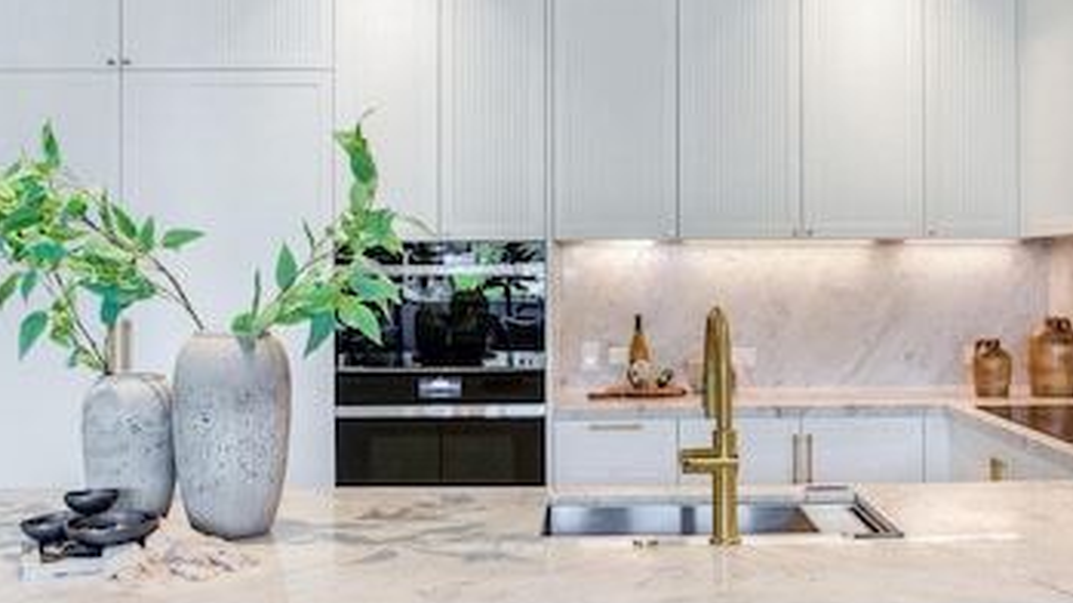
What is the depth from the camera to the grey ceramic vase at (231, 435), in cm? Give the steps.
Edge pixels: (231, 330), (231, 540)
True span parallel to the image plane ≈ 31.4 cm
Apparent span = 540 − 330 = 210 px
Focal length ≈ 1150 px
Depth = focal length × true span ÷ apparent span = 1150 × 31.4 ÷ 210 = 172.0 cm
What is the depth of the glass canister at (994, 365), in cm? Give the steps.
Edge pixels: (992, 337), (992, 400)
True span parallel to the image plane ≈ 23.4 cm
Apparent span = 400 − 337 = 63 px
Depth = focal length × true span ÷ apparent span = 1150 × 23.4 ÷ 63 = 427.1 cm
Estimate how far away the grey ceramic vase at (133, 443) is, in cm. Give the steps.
Edge pixels: (130, 371), (139, 511)
True span parallel to the image plane ≈ 21.3 cm
Apparent span = √((139 − 130)² + (511 − 371)²) = 140 px
Depth = focal length × true span ÷ apparent span = 1150 × 21.3 ÷ 140 = 175.0 cm
